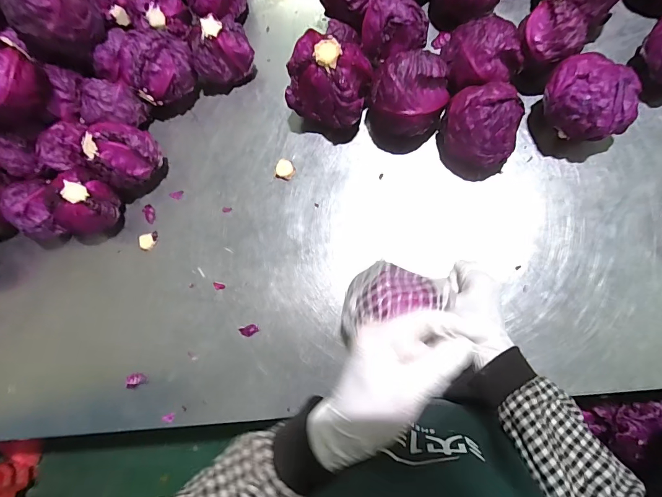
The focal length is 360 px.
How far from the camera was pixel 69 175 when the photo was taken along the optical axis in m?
0.54

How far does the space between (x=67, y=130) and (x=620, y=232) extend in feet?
2.66

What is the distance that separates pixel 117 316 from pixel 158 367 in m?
0.11

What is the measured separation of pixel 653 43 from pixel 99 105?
2.546ft

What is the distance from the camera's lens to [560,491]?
290 millimetres

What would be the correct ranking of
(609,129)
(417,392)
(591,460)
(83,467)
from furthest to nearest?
(83,467) → (609,129) → (591,460) → (417,392)

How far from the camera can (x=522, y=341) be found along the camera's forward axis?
0.49 meters

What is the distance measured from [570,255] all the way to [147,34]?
680 mm

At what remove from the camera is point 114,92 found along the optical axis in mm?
564

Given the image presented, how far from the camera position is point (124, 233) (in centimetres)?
59.5

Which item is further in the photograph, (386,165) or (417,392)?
(386,165)

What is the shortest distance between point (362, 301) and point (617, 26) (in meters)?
0.56

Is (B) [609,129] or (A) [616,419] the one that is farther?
(A) [616,419]

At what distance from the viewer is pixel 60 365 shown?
59.3cm

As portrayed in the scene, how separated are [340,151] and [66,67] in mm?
439

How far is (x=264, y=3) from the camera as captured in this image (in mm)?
624

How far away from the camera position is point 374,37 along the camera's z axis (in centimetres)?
51.7

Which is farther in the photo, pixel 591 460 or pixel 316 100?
pixel 316 100

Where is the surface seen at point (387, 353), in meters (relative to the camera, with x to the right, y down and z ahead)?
(0.041, 0.075, 0.256)

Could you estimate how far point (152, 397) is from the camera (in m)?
0.55

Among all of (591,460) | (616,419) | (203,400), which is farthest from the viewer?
(616,419)

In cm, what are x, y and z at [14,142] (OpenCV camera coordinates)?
(-46.7, -15.6, 55.7)

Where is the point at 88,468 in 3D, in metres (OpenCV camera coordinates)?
(-0.994, 0.903, 1.533)
